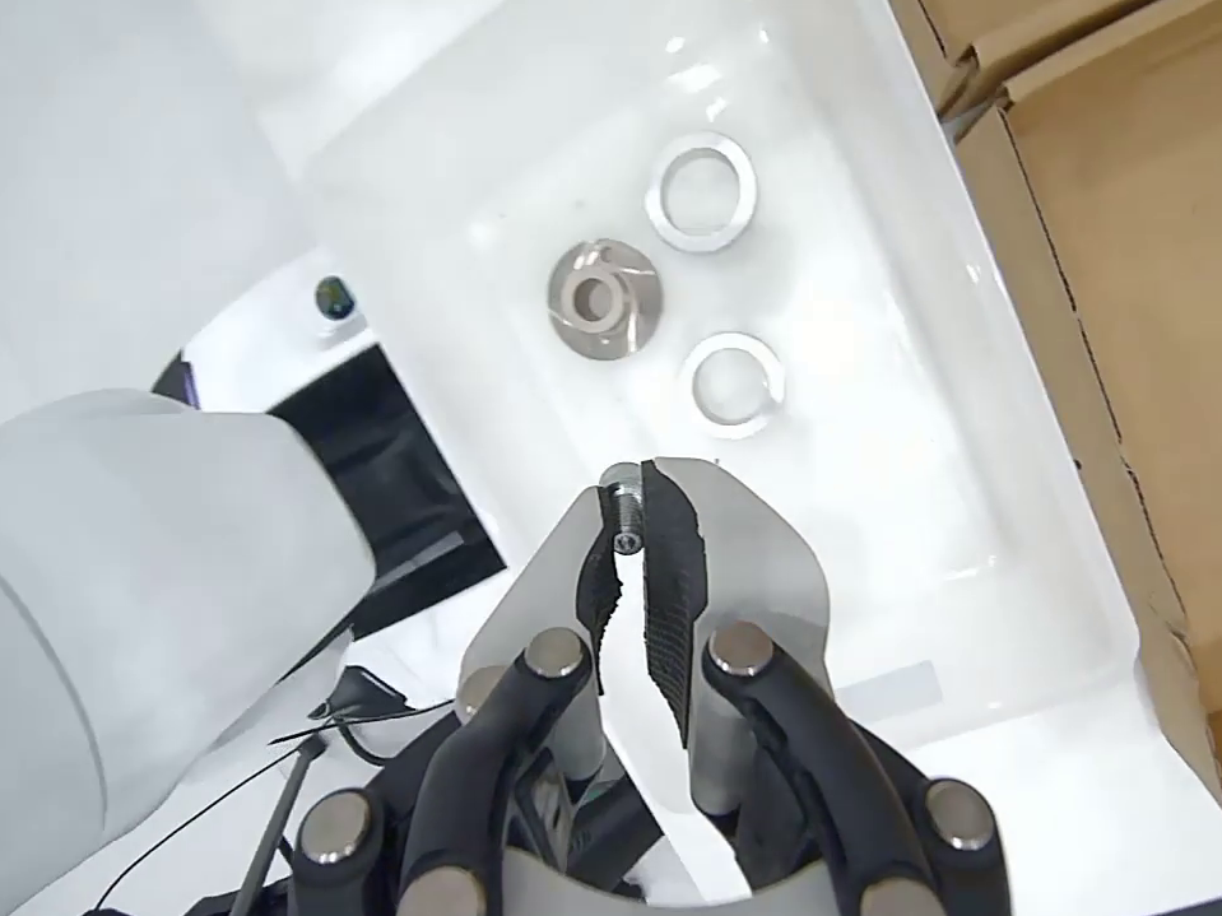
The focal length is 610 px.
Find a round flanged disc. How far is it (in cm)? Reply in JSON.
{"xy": [607, 302], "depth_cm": 28.1}
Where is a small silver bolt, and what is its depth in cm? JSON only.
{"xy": [621, 515], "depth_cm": 12.7}
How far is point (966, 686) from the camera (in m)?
0.322
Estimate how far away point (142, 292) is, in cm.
112.8
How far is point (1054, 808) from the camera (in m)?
0.333
